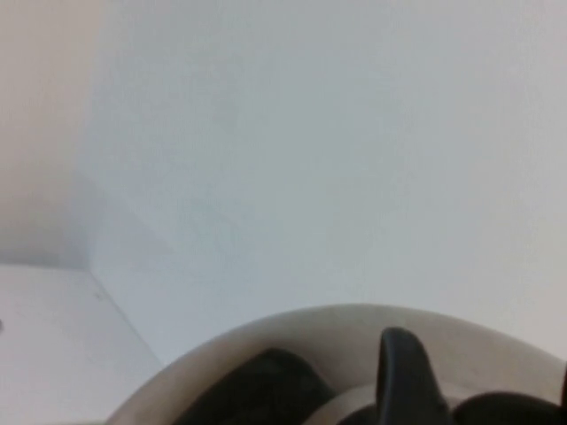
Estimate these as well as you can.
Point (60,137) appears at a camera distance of 129 cm.
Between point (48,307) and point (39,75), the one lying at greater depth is point (39,75).
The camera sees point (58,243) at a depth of 137 cm.
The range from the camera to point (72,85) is 127 cm.
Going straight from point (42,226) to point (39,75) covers 36 cm.
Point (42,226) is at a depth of 134 cm.
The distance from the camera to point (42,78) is 124 cm.
